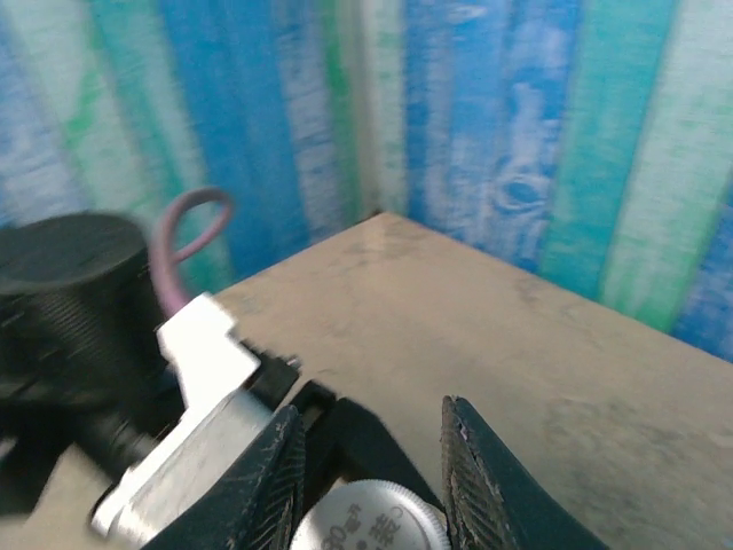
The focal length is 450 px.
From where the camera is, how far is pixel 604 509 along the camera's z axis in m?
0.388

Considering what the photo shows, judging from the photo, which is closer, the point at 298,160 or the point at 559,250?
the point at 559,250

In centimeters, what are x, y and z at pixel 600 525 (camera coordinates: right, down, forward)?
(19.9, 21.5, 37.7)

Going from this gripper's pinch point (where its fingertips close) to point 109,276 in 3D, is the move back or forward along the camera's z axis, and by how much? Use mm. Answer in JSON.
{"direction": "forward", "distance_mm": 62}

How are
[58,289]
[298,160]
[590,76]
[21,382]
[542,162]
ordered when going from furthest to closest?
[298,160]
[542,162]
[590,76]
[21,382]
[58,289]

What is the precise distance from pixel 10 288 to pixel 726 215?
598 millimetres

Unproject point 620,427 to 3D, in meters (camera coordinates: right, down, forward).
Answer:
(0.257, 0.158, 0.451)

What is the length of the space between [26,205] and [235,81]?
12.62 inches

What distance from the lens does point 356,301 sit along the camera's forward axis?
0.656 metres

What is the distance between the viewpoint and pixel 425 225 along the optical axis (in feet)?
2.765

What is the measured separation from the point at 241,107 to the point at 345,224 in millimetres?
321

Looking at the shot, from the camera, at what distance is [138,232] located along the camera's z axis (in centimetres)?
17.6

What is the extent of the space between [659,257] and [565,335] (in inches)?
5.71

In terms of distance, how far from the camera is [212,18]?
0.605 meters

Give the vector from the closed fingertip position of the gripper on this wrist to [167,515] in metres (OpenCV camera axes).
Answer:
(-0.046, 0.021, 0.003)

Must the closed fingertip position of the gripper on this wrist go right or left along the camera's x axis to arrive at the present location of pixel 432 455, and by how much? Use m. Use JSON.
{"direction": "right", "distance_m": 0.064}

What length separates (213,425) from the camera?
0.365 feet

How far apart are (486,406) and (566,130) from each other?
35.9 centimetres

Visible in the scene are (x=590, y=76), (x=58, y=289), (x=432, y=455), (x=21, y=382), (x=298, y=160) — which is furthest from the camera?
(x=298, y=160)

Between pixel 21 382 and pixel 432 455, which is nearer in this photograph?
pixel 21 382

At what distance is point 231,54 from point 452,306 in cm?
47.8

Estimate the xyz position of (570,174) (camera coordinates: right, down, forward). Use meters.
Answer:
(0.268, -0.128, 0.586)

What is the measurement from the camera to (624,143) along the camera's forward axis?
0.521 m

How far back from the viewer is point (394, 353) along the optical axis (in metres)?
0.563

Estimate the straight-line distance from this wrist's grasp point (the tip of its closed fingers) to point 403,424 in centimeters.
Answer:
40.4

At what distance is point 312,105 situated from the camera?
2.494ft

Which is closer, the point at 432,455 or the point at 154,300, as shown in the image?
the point at 154,300
